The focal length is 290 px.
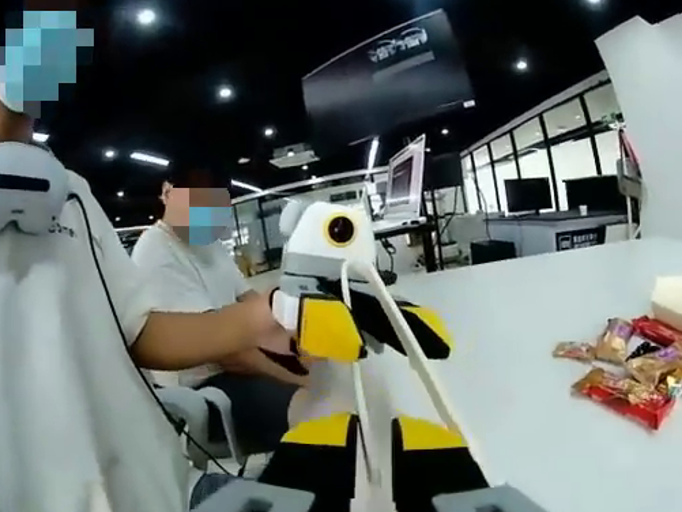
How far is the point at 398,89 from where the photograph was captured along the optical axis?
0.738 m

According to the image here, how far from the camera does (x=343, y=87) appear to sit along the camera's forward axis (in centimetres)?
85.8

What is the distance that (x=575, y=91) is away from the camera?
223.5 centimetres

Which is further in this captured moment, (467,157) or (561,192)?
(467,157)

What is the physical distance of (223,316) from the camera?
0.317 m

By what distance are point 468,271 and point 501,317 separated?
0.303 metres

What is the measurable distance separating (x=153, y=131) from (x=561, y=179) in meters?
5.221

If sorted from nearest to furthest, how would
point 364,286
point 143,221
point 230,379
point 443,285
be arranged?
1. point 364,286
2. point 443,285
3. point 230,379
4. point 143,221

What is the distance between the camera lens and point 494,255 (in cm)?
216.6

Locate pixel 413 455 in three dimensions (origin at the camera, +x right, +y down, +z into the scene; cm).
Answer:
(2.1, 6.0, 6.9)

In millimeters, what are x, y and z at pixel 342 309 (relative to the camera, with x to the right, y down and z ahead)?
(1, 26, 135)

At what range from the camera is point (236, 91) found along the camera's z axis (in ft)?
8.648

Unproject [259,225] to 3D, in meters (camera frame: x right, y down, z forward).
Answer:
(-1.410, -0.544, 4.805)

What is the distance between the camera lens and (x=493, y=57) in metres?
2.333

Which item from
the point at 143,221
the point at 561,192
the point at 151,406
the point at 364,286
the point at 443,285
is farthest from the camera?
the point at 143,221

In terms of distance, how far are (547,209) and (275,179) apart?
4244mm

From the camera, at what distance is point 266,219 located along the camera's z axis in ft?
15.674

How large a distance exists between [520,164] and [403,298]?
4.457m

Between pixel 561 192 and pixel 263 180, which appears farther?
pixel 263 180

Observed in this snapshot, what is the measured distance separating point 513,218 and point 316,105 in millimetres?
2137

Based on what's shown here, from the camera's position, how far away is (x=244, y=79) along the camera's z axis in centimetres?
247.4

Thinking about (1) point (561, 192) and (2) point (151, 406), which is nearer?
(2) point (151, 406)

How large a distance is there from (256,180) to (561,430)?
5.316 meters
